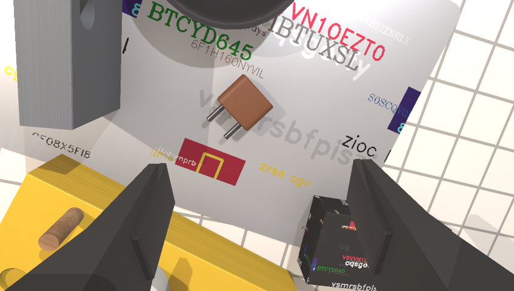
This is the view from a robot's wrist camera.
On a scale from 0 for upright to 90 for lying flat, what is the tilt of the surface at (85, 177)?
0°
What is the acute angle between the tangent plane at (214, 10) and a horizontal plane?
46°
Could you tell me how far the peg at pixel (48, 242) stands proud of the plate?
35 mm
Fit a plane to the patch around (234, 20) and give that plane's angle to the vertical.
27°
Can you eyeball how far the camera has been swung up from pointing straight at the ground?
15°
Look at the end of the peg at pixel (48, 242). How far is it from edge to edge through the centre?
11 mm
